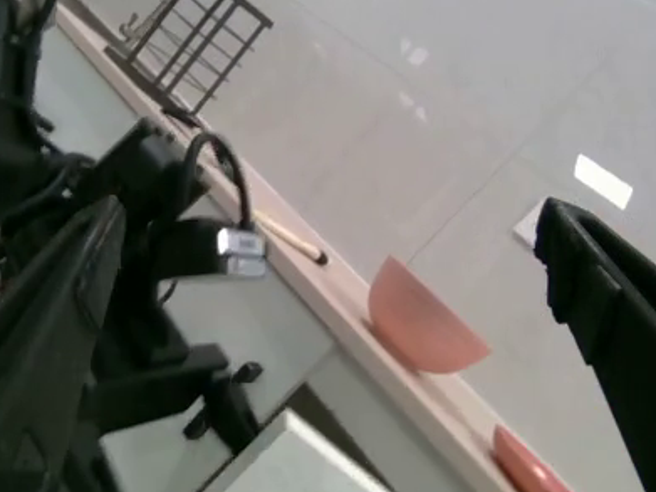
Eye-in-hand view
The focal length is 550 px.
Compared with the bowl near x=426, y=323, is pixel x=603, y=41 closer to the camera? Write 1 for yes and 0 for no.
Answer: 0
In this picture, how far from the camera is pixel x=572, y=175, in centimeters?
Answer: 106.9cm
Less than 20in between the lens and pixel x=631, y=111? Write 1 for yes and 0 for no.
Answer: 0
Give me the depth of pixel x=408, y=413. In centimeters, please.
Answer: 47.0cm
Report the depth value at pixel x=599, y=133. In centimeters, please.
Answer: 106.7cm
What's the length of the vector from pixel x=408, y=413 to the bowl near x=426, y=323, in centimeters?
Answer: 10.1cm
